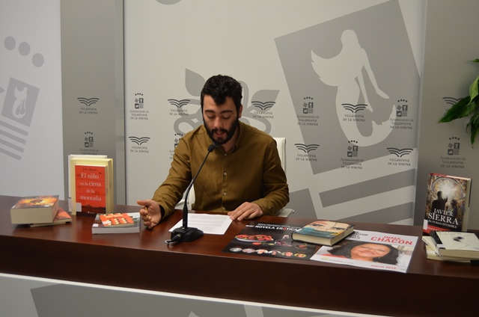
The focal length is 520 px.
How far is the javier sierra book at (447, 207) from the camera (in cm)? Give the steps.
Edges: (447, 175), (447, 230)
Actual span parallel to the image plane ≈ 20.7 cm
Span in the image = 230 - 175 = 55 px
Depth = focal length * actual span / span in the image = 520 * 20.7 / 55 = 195.7 cm
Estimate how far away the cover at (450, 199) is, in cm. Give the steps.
Edges: (447, 175), (447, 230)
Actual span parallel to the image plane ≈ 20.7 cm
Span in the image = 230 - 175 = 55 px
Depth = focal length * actual span / span in the image = 520 * 20.7 / 55 = 195.7 cm
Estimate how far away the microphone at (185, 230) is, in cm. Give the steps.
Edges: (213, 144), (174, 244)
Actual span parallel to the image plane ≈ 40.3 cm
Span in the image = sqrt((213 - 174)^2 + (244 - 144)^2) = 107 px
Depth = focal length * actual span / span in the image = 520 * 40.3 / 107 = 195.9 cm
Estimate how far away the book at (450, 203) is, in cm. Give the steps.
Edges: (447, 175), (447, 230)
Actual span parallel to the image plane ≈ 20.6 cm
Span in the image = 230 - 175 = 55 px
Depth = focal length * actual span / span in the image = 520 * 20.6 / 55 = 194.8 cm
